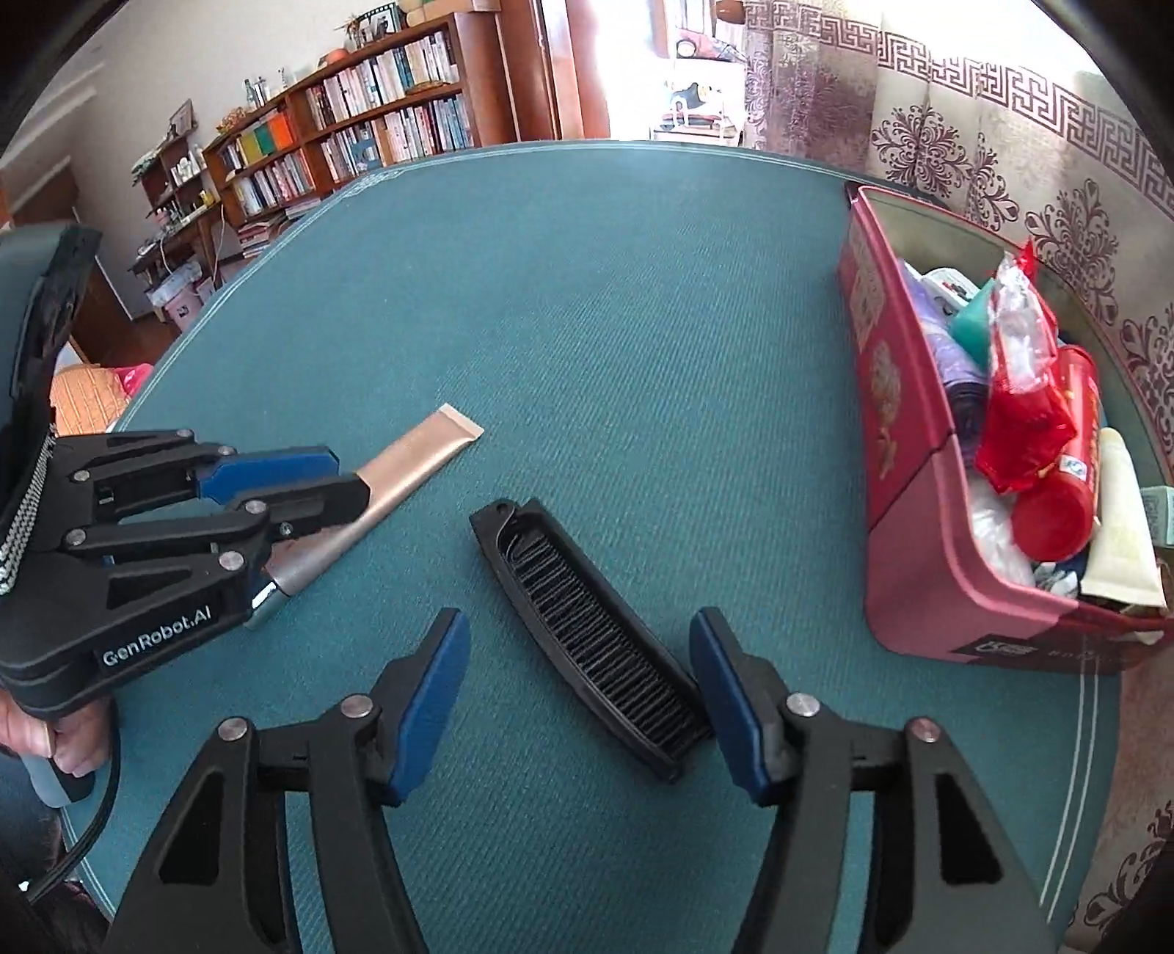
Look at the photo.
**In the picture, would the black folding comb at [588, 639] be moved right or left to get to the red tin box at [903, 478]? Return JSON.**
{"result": "right"}

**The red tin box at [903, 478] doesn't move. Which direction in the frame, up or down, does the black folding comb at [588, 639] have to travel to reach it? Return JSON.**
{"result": "up"}

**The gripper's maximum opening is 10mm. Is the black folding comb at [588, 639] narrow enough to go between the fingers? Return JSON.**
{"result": false}

